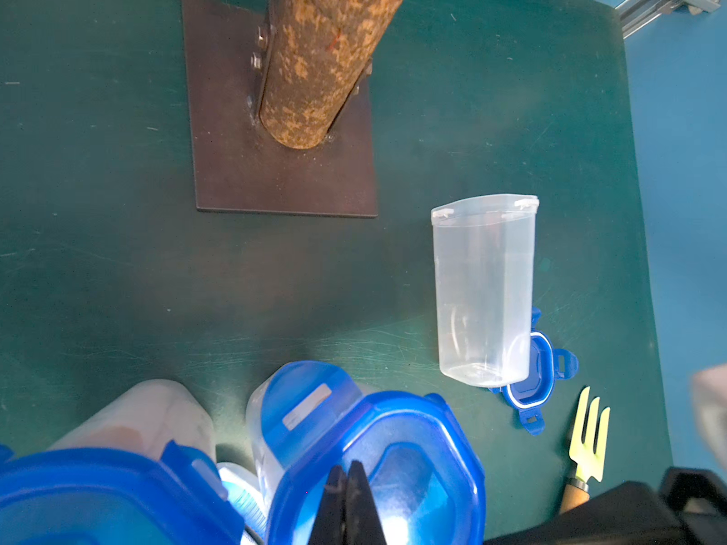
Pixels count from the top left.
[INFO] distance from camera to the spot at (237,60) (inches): 8.9
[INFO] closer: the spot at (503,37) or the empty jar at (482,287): empty jar at (482,287)
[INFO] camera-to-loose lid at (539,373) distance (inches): 13.7
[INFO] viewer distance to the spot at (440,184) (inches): 12.1
